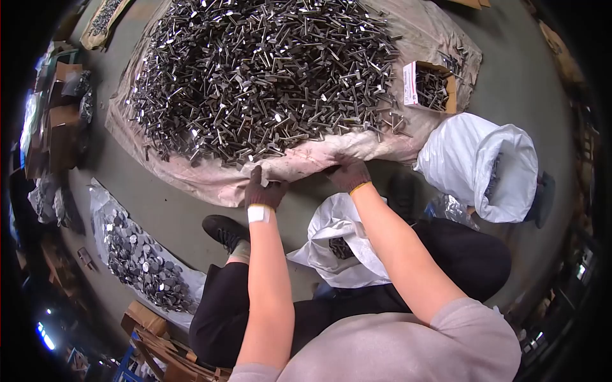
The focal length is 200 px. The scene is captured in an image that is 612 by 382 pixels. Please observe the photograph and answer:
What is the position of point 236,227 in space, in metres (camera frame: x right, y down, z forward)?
(-0.225, 0.105, 0.569)

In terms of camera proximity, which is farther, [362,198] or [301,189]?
[301,189]

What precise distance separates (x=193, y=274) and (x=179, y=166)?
1.595ft

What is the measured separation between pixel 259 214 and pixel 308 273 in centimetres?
37.9

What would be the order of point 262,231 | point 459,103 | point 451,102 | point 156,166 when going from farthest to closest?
point 156,166 → point 459,103 → point 451,102 → point 262,231

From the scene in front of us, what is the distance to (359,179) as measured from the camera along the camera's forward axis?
443mm

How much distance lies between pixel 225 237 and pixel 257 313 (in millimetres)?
333

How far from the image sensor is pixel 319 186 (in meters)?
0.539

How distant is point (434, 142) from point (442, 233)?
27.2 centimetres

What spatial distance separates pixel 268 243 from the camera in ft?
1.219

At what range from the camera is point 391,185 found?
553mm

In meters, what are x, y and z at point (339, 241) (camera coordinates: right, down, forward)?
(0.092, 0.145, 0.575)

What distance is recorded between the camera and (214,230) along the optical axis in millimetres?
557

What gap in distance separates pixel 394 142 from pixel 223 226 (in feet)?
1.863

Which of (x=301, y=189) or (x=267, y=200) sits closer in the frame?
(x=267, y=200)

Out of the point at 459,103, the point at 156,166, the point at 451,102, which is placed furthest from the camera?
the point at 156,166

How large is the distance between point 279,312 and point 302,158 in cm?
35.9

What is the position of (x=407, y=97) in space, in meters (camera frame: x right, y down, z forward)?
(0.280, -0.275, 0.458)

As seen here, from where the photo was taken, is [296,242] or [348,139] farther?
[296,242]

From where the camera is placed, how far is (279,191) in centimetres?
48.5

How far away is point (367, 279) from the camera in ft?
1.517

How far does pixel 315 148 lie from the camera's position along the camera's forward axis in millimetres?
485

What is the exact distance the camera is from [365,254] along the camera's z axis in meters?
0.406
